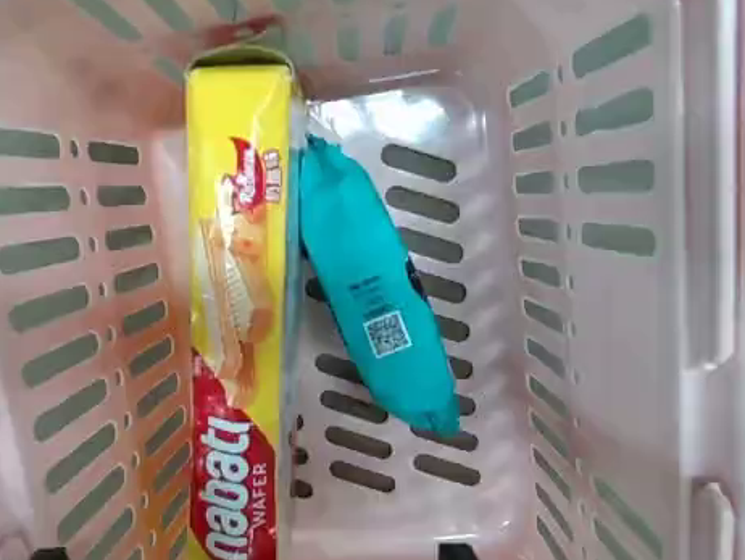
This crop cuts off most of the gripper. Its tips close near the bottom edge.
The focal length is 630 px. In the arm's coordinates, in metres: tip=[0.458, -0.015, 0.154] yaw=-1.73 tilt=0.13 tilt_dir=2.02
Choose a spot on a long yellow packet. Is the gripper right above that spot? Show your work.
Long yellow packet: at (236, 457)
Spot straight below the gripper: (291, 446)
Error right in the image ≈ -0.017 m
Error up in the image ≈ 0.002 m
Image right, in the arm's axes = (cos(yaw), sin(yaw)) = (cos(-1.73), sin(-1.73)) = (-0.159, -0.987)
Image up, in the arm's axes = (-sin(yaw), cos(yaw)) = (0.987, -0.159)
Move = error right × image right + error up × image up = -0.017 × (-0.159, -0.987) + 0.002 × (0.987, -0.159) = (0.005, 0.016) m
Target = tip + move = (0.458, -0.015) + (0.005, 0.016) = (0.463, 0.001) m
Length of the move = √(0.005² + 0.016²) = 0.017 m
Lined up (within 0.02 m)? 0.017 < 0.02, so yes
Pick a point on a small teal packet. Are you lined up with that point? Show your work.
Small teal packet: at (368, 309)
Spot straight below the gripper: (291, 446)
Error right in the image ≈ 0.027 m
Error up in the image ≈ 0.045 m
Image right, in the arm's axes = (cos(yaw), sin(yaw)) = (cos(-1.73), sin(-1.73)) = (-0.159, -0.987)
Image up, in the arm's axes = (-sin(yaw), cos(yaw)) = (0.987, -0.159)
Move = error right × image right + error up × image up = 0.027 × (-0.159, -0.987) + 0.045 × (0.987, -0.159) = (0.040, -0.034) m
Target = tip + move = (0.458, -0.015) + (0.040, -0.034) = (0.498, -0.049) m
Length of the move = √(0.040² + (-0.034)²) = 0.052 m
Lined up (within 0.02 m)? 0.052 ≥ 0.02, so no
